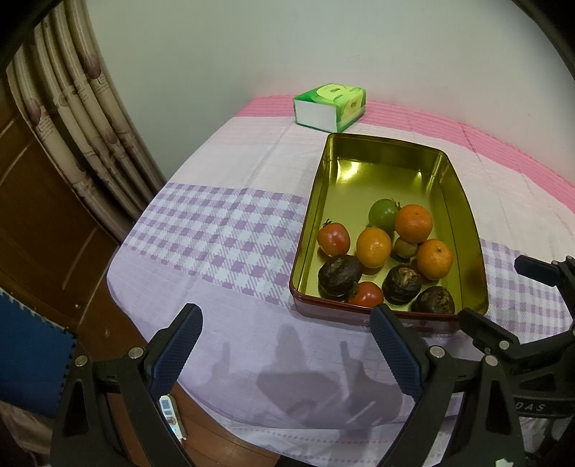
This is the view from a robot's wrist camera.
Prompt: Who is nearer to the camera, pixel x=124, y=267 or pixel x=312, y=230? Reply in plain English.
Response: I'd say pixel x=312, y=230.

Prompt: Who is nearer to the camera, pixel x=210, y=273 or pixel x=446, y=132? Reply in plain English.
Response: I'd say pixel x=210, y=273.

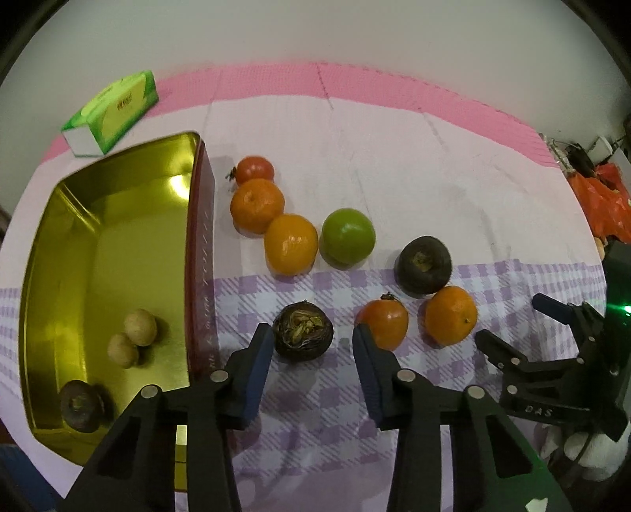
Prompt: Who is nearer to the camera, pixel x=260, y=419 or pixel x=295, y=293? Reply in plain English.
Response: I'd say pixel x=260, y=419.

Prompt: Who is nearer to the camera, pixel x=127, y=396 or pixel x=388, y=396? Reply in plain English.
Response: I'd say pixel x=388, y=396.

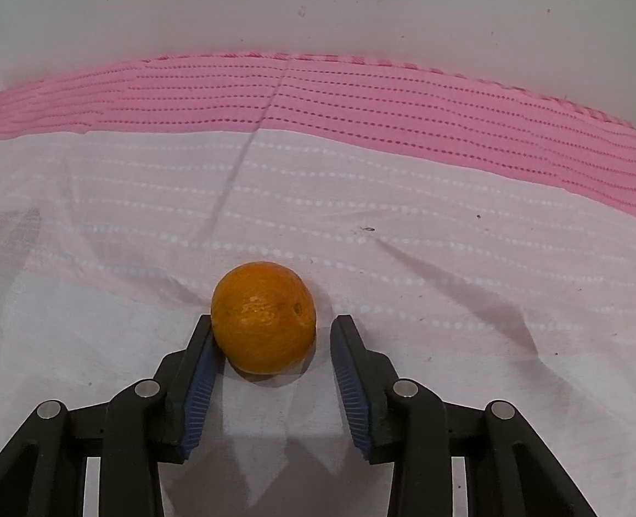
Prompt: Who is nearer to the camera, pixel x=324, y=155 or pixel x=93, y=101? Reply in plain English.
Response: I'd say pixel x=324, y=155.

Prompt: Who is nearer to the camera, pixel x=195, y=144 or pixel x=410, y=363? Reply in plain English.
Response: I'd say pixel x=410, y=363.

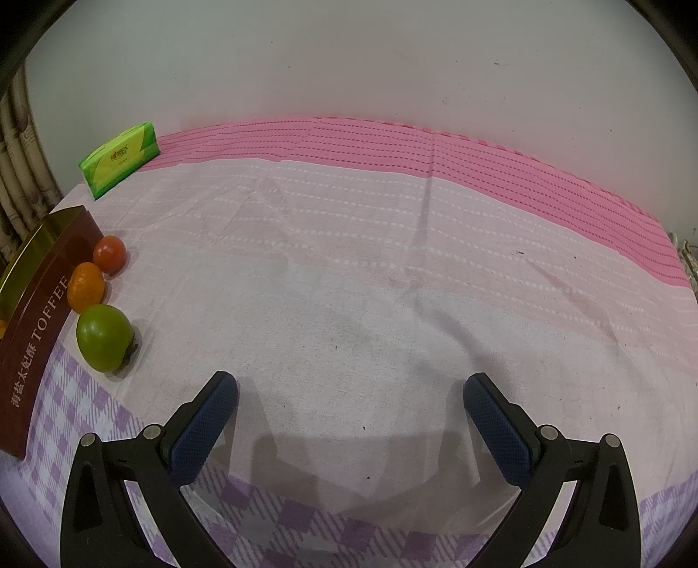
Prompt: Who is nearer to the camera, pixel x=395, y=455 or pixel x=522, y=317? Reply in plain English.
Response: I'd say pixel x=395, y=455.

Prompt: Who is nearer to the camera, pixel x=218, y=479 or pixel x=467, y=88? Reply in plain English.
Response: I'd say pixel x=218, y=479.

